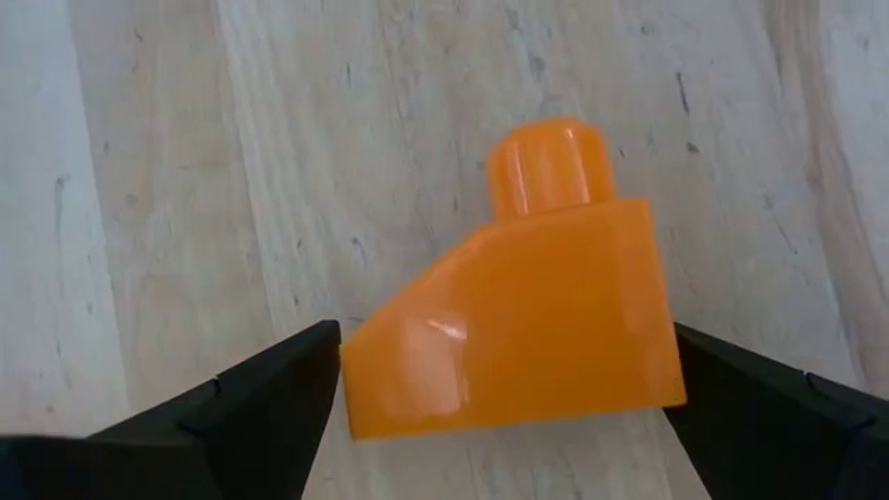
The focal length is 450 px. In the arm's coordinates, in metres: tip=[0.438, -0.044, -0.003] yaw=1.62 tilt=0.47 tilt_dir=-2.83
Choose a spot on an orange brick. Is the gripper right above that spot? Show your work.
Orange brick: at (521, 327)
Where the gripper would land: (489, 333)
Error right in the image ~ 0.007 m
Error up in the image ~ 0.004 m
Image right, in the arm's axes = (cos(yaw), sin(yaw)) = (cos(1.62), sin(1.62)) = (-0.049, 0.999)
Image up, in the arm's axes = (-sin(yaw), cos(yaw)) = (-0.999, -0.049)
Move = error right * image right + error up * image up = 0.007 * (-0.049, 0.999) + 0.004 * (-0.999, -0.049) = (-0.004, 0.007) m
Goal = tip + move = (0.438, -0.044) + (-0.004, 0.007) = (0.434, -0.037) m
Distance to move = sqrt((-0.004)**2 + 0.007**2) = 0.008 m
Lined up (within 0.02 m)? 0.008 < 0.02, so yes
